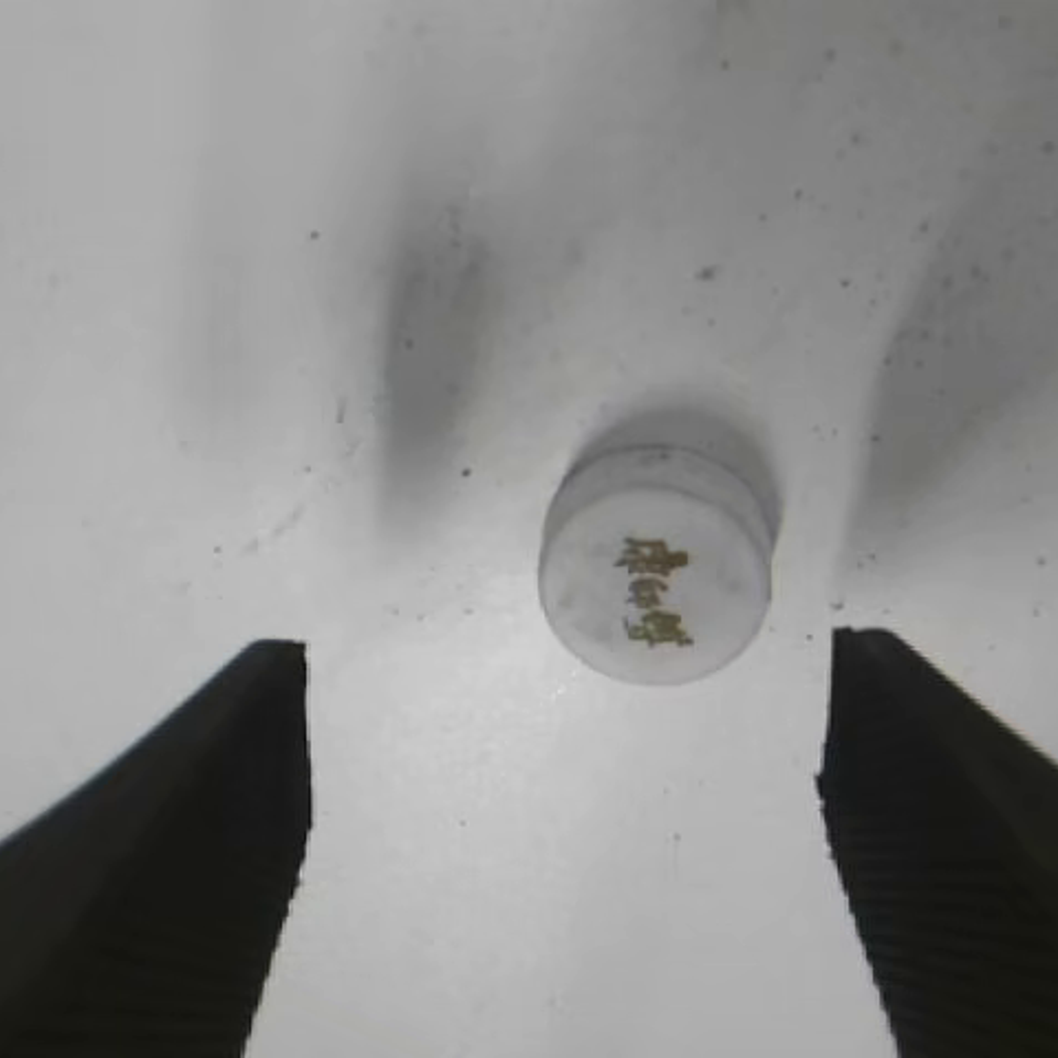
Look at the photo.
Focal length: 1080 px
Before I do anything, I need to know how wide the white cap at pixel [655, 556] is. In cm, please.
approx. 2.8 cm
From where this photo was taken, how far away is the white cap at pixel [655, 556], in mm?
approx. 129 mm
